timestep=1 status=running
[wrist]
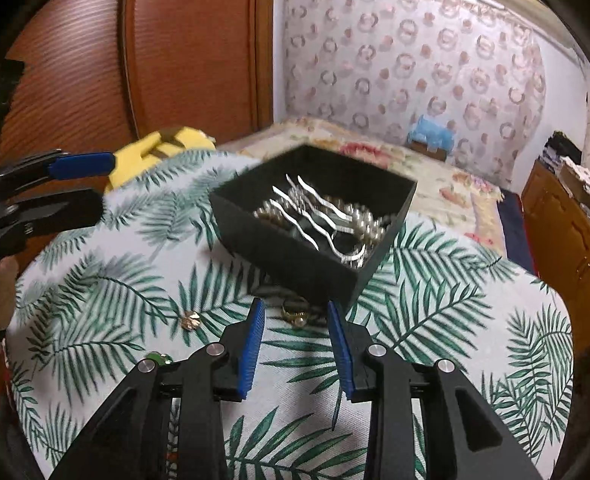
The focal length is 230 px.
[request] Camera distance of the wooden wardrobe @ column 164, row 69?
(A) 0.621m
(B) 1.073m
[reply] (A) 0.621m
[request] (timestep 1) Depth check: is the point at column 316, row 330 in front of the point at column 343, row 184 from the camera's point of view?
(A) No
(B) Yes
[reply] (B) Yes
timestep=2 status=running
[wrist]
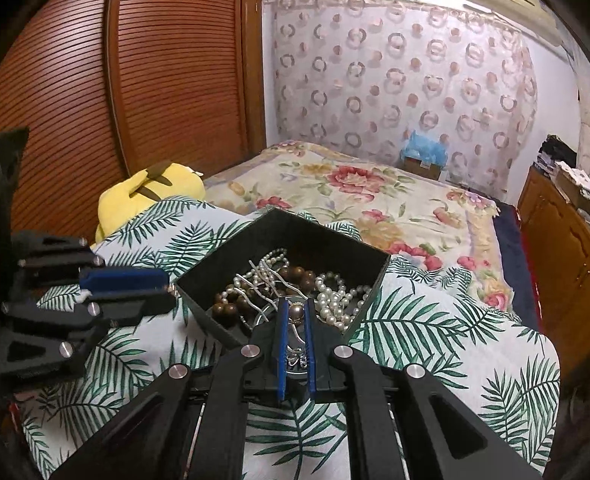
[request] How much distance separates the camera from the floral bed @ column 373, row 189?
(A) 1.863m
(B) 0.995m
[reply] (B) 0.995m
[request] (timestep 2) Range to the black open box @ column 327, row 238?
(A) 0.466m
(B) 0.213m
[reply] (B) 0.213m
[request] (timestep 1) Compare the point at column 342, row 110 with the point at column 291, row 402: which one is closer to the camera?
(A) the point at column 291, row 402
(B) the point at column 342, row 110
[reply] (A) the point at column 291, row 402
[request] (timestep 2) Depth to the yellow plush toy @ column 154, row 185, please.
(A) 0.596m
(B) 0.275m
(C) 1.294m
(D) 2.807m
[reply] (A) 0.596m
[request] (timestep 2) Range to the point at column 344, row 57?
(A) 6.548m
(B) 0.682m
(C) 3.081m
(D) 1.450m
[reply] (D) 1.450m
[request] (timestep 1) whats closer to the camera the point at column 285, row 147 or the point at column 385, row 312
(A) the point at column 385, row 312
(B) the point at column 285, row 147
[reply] (A) the point at column 385, row 312
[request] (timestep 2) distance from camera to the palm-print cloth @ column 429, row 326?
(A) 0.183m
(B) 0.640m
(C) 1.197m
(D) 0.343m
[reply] (A) 0.183m
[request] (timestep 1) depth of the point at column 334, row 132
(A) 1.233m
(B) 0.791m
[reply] (A) 1.233m
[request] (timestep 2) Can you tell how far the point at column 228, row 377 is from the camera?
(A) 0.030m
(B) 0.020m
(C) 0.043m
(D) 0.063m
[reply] (D) 0.063m
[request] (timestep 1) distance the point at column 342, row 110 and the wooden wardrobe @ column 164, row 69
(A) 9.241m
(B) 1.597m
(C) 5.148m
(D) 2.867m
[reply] (B) 1.597m
